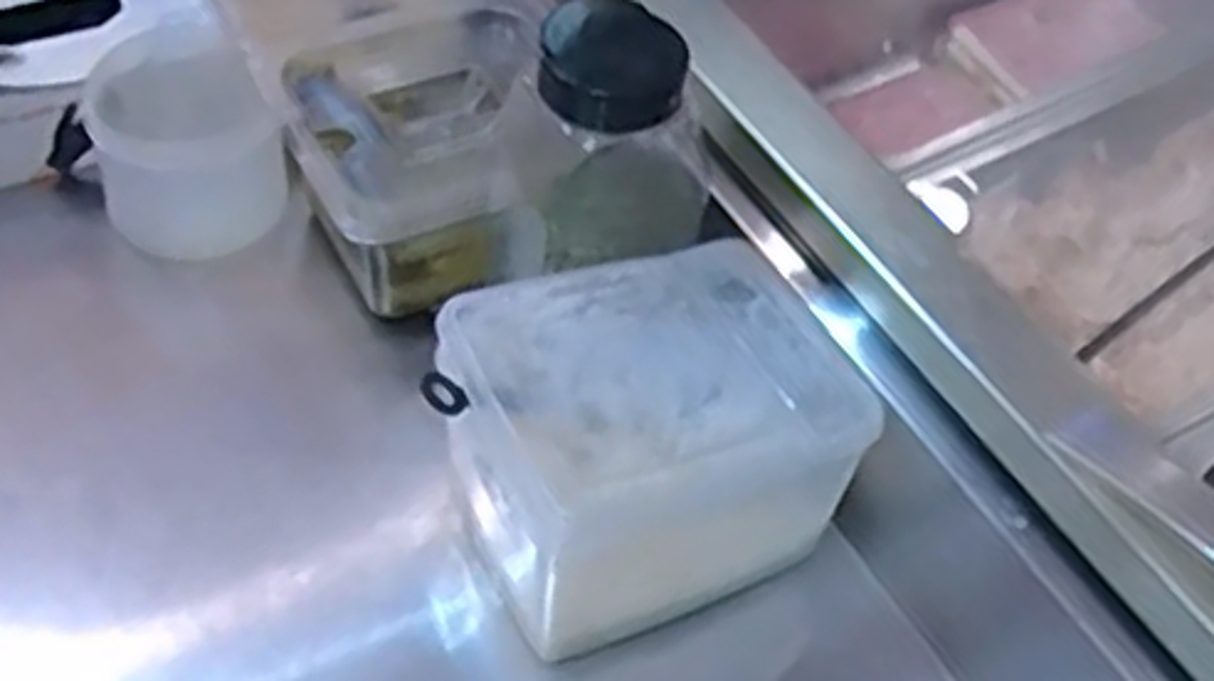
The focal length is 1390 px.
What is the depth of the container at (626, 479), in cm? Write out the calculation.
Edges: (474, 544), (876, 395)
True size ≈ 18.7 cm
Size in pixels = √((876 - 474)² + (544 - 395)²) = 429 px
Distance from the camera = focal length × true size / size in pixels = 1390 × 18.7 / 429 = 60.6 cm
